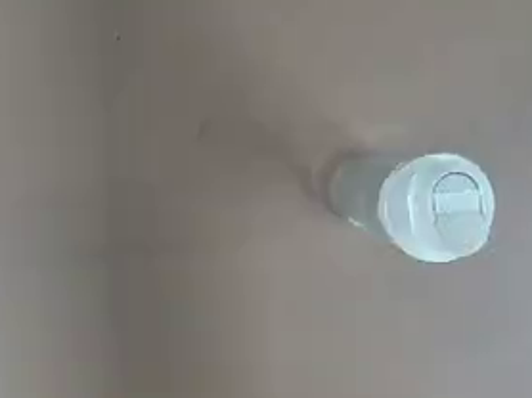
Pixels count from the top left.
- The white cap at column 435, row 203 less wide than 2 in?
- No
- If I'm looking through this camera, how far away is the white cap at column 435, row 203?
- The white cap at column 435, row 203 sits about 15.1 in away.
